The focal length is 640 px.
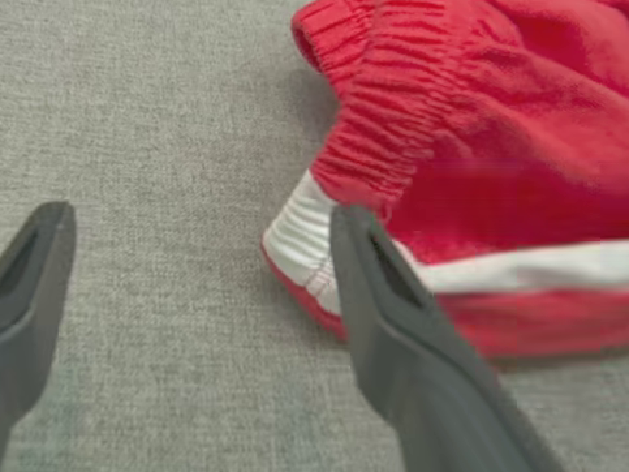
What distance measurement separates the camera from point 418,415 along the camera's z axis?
79 mm

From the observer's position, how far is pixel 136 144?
0.541 ft

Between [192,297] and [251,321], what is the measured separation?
15 mm

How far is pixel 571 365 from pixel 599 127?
5.9 centimetres

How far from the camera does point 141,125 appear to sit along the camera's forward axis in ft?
0.554

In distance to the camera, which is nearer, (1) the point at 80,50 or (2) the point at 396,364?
(2) the point at 396,364

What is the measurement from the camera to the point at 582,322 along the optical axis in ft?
0.504

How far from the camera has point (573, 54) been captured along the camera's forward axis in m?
0.169

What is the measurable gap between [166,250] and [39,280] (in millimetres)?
68

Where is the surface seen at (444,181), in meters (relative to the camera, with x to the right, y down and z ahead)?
(0.028, -0.012, 0.146)

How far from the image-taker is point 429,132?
0.463 feet

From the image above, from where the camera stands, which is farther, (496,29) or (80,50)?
(80,50)

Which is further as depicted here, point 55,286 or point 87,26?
point 87,26

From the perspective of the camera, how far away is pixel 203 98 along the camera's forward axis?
18.4 centimetres

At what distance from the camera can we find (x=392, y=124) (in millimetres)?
140

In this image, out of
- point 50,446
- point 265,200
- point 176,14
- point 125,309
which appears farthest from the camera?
point 176,14

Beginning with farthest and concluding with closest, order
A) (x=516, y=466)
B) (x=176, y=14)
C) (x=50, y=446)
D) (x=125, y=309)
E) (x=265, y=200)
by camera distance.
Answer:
(x=176, y=14)
(x=265, y=200)
(x=125, y=309)
(x=50, y=446)
(x=516, y=466)

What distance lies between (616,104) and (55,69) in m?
0.144

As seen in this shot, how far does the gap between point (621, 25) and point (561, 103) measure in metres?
0.041

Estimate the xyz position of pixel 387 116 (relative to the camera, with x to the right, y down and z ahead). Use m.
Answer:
(0.015, -0.026, 0.140)

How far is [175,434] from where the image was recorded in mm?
126

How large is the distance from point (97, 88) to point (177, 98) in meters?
0.024

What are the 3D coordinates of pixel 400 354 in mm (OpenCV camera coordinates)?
(10, 14, 83)
